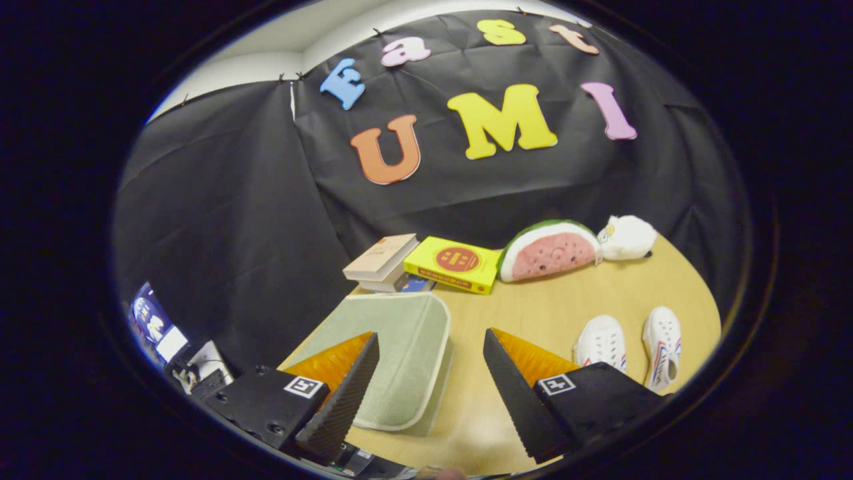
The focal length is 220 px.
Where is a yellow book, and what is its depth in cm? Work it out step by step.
Pixel: (451, 262)
Edges: (409, 254), (496, 274)
Span in the image = sqrt((496 - 409)^2 + (274 - 254)^2) = 89 px
Actual span ≈ 25.6 cm
Distance from the camera = focal length * actual span / span in the image = 220 * 25.6 / 89 = 63.3 cm
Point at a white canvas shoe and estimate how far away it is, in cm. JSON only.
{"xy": [596, 351], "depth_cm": 21.9}
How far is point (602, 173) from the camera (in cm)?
55.8
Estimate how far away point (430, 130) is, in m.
0.72
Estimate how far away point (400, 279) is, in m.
0.62
